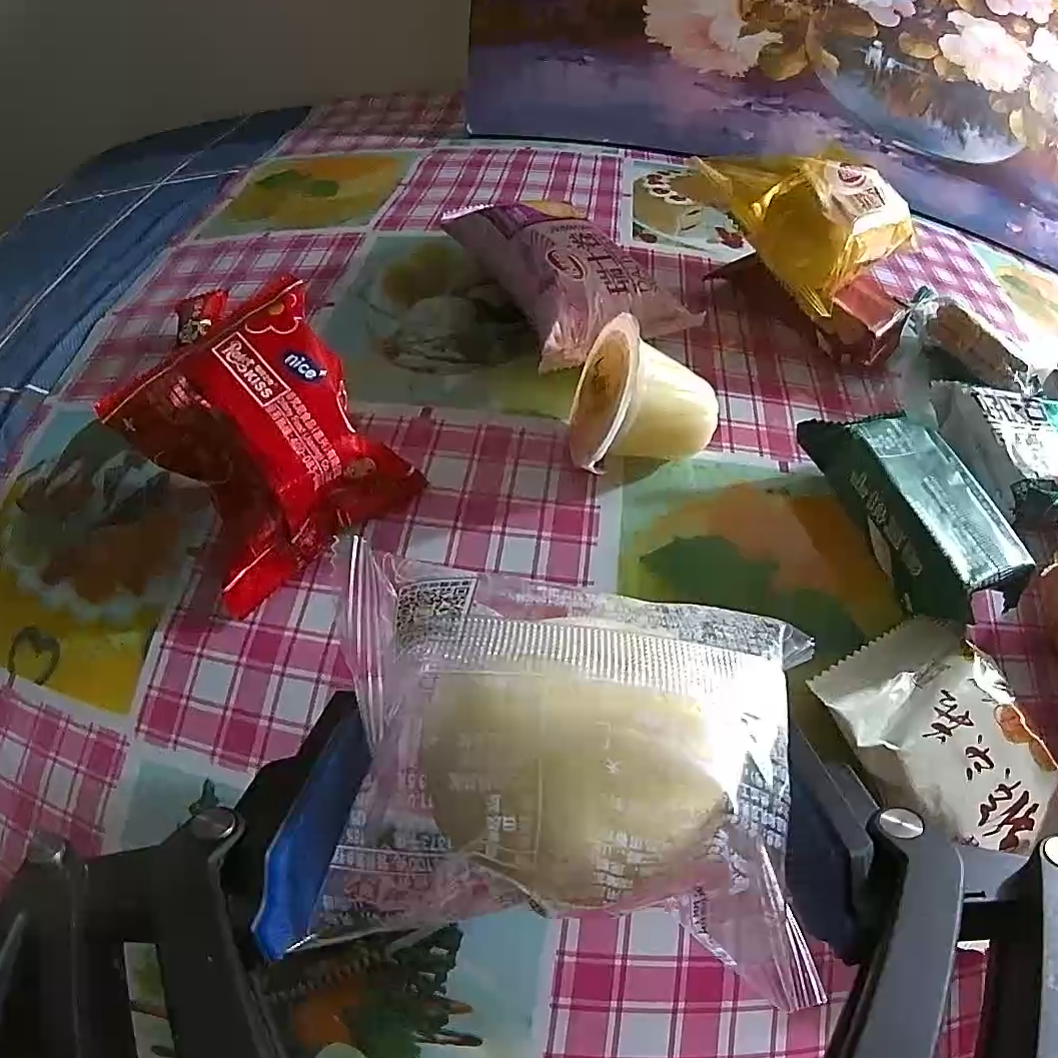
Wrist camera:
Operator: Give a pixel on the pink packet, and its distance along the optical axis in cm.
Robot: x=574, y=275, 19.9 centimeters
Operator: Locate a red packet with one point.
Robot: x=253, y=425
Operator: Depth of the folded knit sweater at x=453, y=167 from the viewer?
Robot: There isn't a folded knit sweater in this view.
